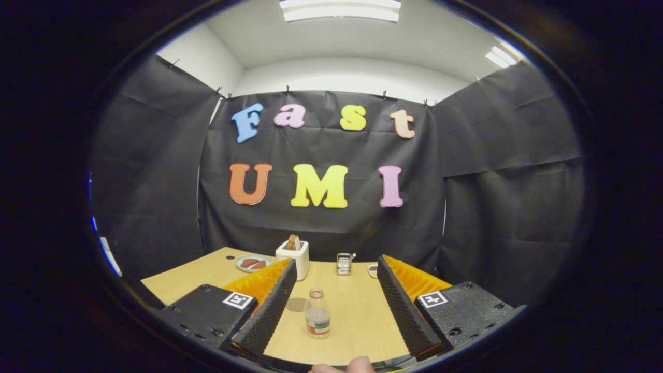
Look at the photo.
[request] Is it the surface at (264, 104) or the table at (357, 316) that's farther from the camera?
[reply] the surface at (264, 104)
[request] Is it the coaster at (296, 304) or the surface at (286, 229) that's farther from the camera?
[reply] the surface at (286, 229)
[request] Is it the surface at (469, 233) or the surface at (287, 102) that's farther from the camera?
[reply] the surface at (287, 102)
